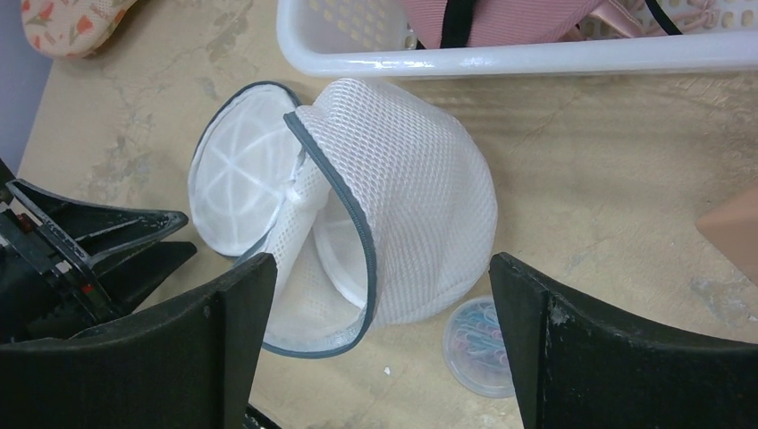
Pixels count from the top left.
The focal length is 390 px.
### Must the jaws be moved left so they line up with the thin black strap at <450, 33>? Reply YES or NO.
NO

### Give the horizontal offset in the image from the fingertips to the white basket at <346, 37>. Measure in inches.
1 inch to the left

### In this image, is the bag at <372, 219> less than 1 inch from the tips of the fingers? Reply YES or NO.
NO

### How far is the thin black strap at <450, 33> beyond where the jaws currently end, along the gripper axis, in inches?
7 inches

### Question for the scene: gripper goes 20 inches ahead in its facing direction — is the white basket still beyond it? Reply YES or NO.
NO

